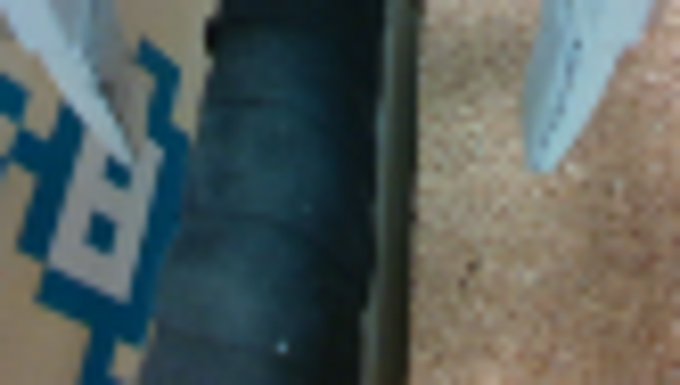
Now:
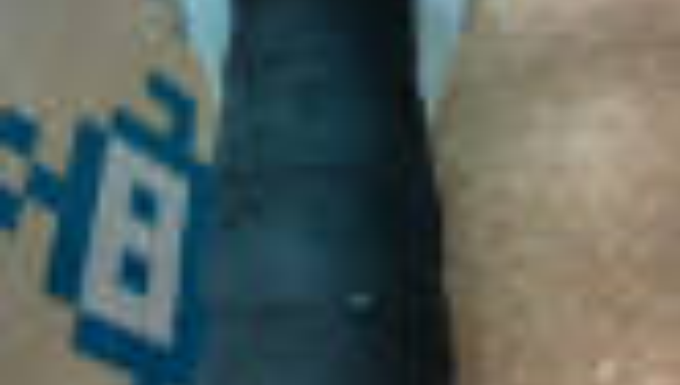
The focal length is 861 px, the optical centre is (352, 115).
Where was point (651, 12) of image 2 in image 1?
out of view
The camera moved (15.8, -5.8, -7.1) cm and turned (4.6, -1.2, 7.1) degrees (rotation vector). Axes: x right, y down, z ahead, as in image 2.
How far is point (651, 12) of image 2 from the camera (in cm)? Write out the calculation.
In image 1: out of view, so can't triangulate
Depth by eye ≈ 27.3 cm
